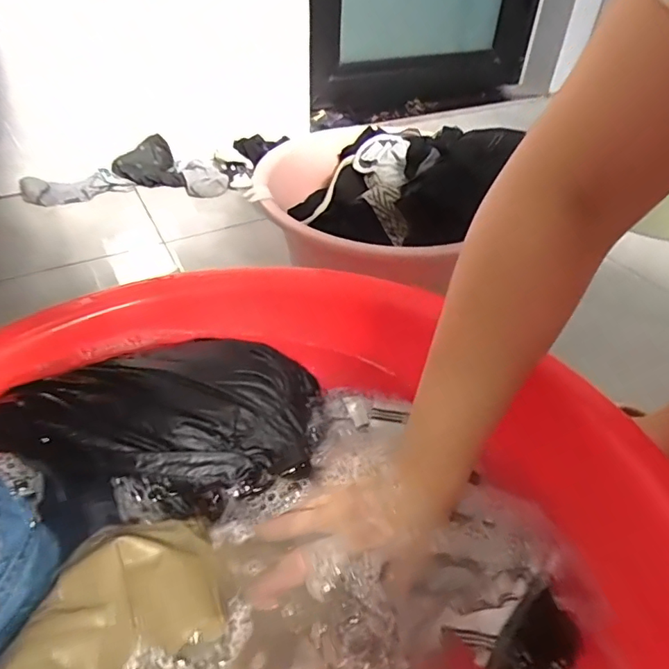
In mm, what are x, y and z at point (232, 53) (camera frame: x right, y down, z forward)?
(-178, -488, 858)

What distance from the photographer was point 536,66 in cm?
131.6

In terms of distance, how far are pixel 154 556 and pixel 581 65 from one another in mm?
333

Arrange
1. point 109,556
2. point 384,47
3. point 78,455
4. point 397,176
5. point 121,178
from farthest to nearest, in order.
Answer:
point 384,47 > point 121,178 > point 397,176 > point 78,455 > point 109,556

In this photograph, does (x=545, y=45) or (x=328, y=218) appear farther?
(x=545, y=45)

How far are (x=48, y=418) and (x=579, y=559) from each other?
352 millimetres

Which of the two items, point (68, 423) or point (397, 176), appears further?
point (397, 176)

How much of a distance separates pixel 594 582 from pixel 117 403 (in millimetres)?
323

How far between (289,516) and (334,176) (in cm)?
53.1

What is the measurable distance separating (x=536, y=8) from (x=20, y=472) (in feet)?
4.764

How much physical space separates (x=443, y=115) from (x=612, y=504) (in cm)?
106.0

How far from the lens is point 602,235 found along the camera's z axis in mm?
265

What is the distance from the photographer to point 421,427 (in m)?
0.320

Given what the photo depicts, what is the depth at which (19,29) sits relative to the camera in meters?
0.676

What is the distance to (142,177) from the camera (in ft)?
2.774

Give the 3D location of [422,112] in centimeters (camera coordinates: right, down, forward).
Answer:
(21.2, -53.3, 118.1)

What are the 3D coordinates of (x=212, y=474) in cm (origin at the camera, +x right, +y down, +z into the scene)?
(-7.9, 9.1, 31.9)

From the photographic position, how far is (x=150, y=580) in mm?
265

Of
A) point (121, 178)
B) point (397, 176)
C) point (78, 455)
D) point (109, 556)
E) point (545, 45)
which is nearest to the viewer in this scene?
point (109, 556)

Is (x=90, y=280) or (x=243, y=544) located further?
(x=90, y=280)

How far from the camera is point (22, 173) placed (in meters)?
0.799

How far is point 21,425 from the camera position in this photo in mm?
315

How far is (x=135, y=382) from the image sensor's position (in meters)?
0.334
